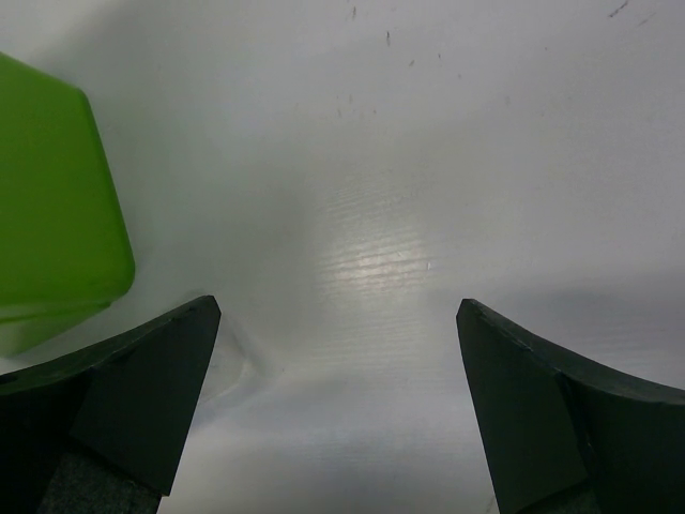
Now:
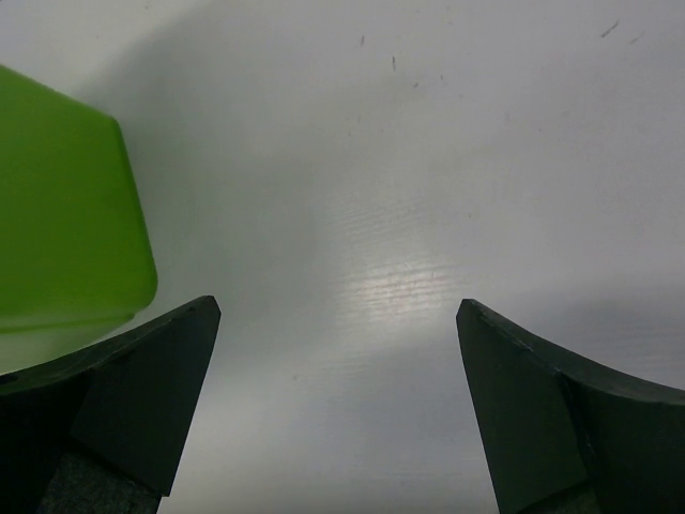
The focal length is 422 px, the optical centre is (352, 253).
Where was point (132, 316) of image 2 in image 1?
[107, 305]
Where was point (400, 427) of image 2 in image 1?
[392, 420]
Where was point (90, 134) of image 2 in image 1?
[55, 108]
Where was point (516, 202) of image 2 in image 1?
[515, 191]
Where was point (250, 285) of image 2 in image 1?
[235, 273]
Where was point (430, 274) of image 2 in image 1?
[425, 264]
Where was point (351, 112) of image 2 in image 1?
[342, 91]
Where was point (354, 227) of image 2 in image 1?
[345, 214]
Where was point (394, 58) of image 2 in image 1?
[388, 33]
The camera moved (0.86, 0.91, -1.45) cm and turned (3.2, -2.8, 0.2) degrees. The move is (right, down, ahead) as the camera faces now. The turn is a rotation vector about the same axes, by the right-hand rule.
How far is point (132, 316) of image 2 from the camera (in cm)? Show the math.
Same point in image 1: (107, 305)
Lens distortion: small
Without the rotation = (107, 305) rotated by (-3.2, 2.8, -0.2) degrees = (132, 328)
Shift in y = 328 - 316 = 12 px
Pixels from centre = 328 - 253 = 75 px
Depth = (focal length · move down - pixels from centre · move ahead) / shift = (422 · 0.91 - 75 · (-1.45)) / 12 = (384.02 - (-108.75)) / 12 = 492.77 / 12 = 41.1 cm
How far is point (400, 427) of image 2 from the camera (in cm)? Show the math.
Same point in image 1: (392, 420)
Lens distortion: small
Without the rotation = (392, 420) rotated by (-3.2, 2.8, -0.2) degrees = (415, 449)
Shift in y = 449 - 427 = 22 px
Pixels from centre = 449 - 253 = 196 px
Depth = (focal length · move down - pixels from centre · move ahead) / shift = (422 · 0.91 - 196 · (-1.45)) / 22 = (384.02 - (-284.2)) / 22 = 668.22 / 22 = 30.4 cm
